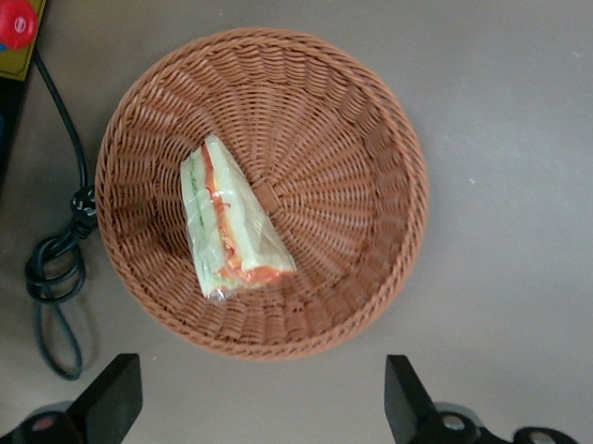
How far away does the point at (588, 400) sit from the point where this was shot?
It's about 43.4 cm away.
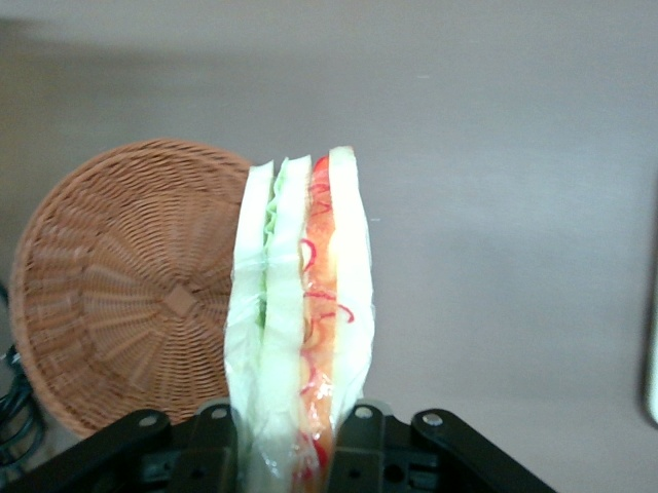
How far away does the sandwich at pixel (300, 307) sit from the point where this was shot?
It's about 11.8 cm away.
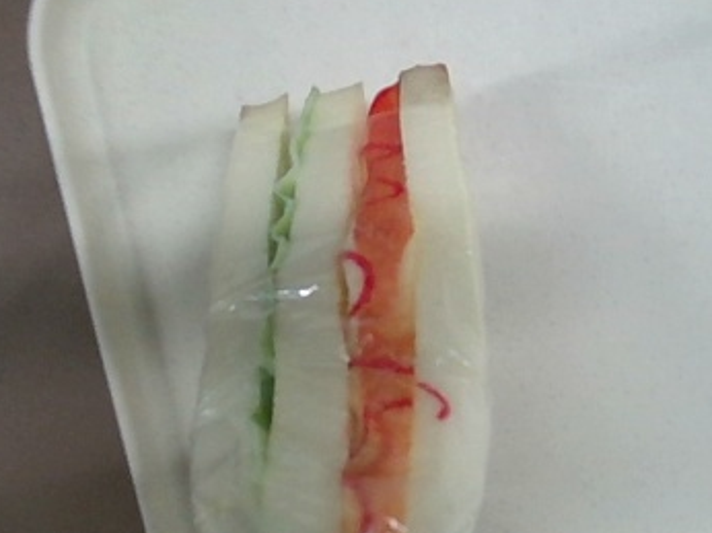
How far away does the sandwich at pixel (338, 433) sit from the point where this was shot?
It's about 11.6 cm away.
